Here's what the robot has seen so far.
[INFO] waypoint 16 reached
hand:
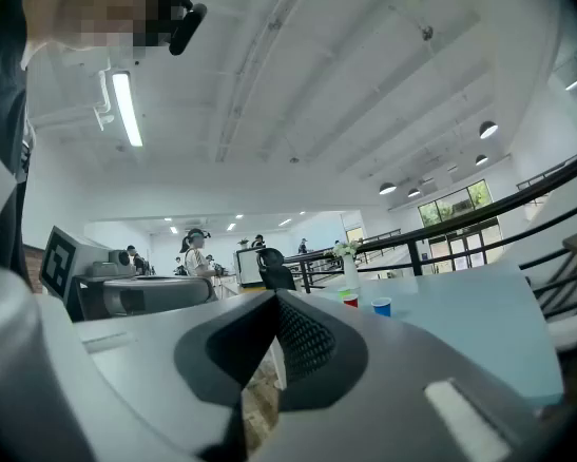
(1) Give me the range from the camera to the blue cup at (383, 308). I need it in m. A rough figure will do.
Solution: 0.5 meters
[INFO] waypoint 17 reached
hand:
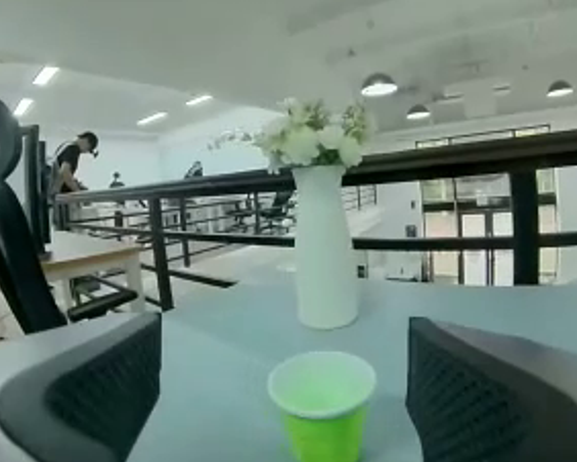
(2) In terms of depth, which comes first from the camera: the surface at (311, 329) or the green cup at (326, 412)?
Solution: the green cup at (326, 412)
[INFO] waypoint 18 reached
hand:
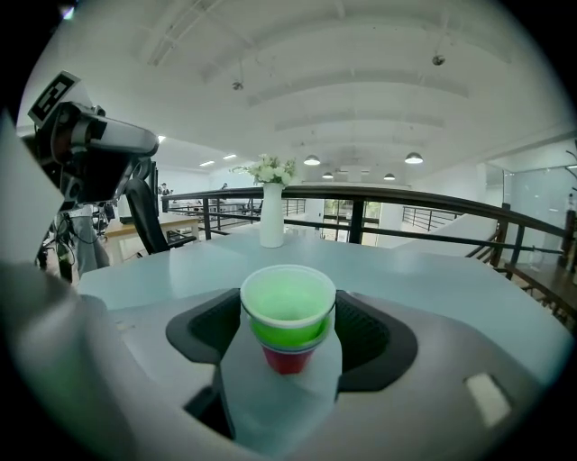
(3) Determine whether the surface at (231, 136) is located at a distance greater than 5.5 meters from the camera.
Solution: nope
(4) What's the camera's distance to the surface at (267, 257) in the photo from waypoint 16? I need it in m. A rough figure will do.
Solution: 1.3 meters
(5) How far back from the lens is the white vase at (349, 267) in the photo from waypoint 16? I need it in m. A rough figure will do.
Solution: 1.1 meters
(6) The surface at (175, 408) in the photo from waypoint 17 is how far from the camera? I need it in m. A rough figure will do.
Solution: 0.3 meters
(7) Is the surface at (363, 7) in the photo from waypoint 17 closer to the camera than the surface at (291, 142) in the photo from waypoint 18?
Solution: yep
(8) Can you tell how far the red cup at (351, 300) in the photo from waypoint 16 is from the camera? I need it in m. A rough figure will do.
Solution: 0.7 meters
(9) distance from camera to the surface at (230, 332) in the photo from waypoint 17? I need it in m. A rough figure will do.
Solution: 0.5 meters
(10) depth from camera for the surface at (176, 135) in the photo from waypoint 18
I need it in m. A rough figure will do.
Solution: 2.0 meters
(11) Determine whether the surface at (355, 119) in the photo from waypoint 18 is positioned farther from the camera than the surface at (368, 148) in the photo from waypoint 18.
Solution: nope
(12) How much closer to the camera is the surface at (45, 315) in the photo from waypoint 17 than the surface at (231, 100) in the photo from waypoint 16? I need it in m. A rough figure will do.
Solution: 1.5 meters
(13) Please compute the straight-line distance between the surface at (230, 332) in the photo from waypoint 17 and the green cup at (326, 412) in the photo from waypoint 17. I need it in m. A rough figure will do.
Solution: 0.3 meters
